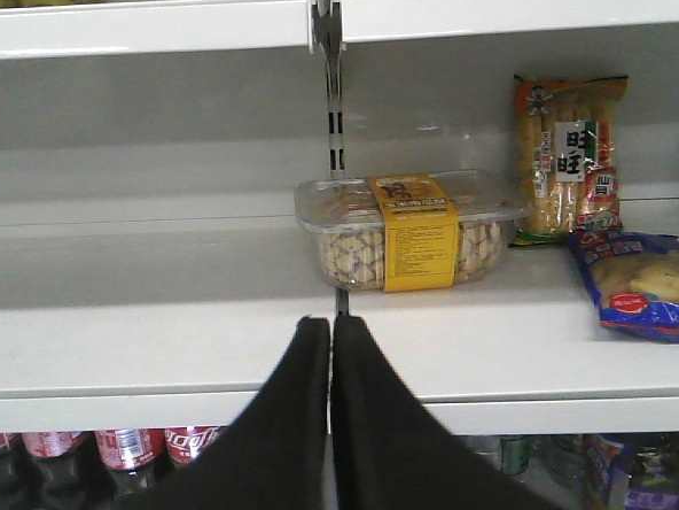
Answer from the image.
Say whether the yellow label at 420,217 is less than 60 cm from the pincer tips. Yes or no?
Yes.
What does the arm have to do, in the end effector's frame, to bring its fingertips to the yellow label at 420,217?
Right 9.1 cm, down 13.0 cm, forward 41.4 cm.
